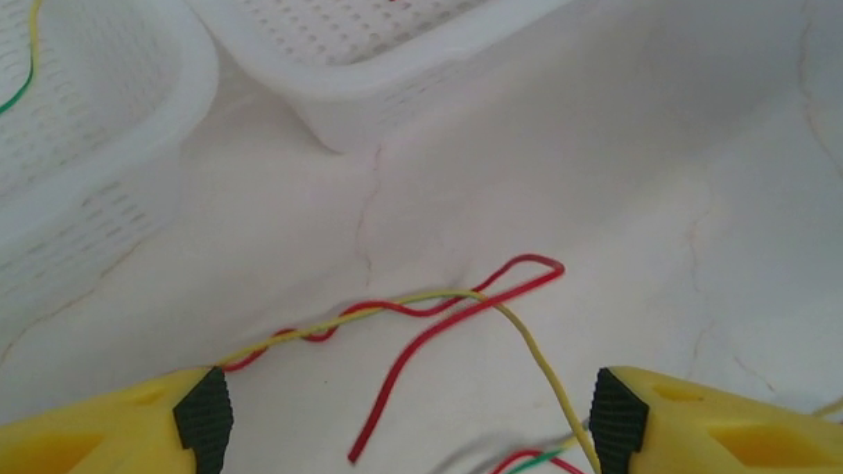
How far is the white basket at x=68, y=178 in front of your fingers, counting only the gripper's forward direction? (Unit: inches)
2.8 inches ahead.
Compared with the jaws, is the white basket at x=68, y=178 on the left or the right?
Left, as far as I can tell.
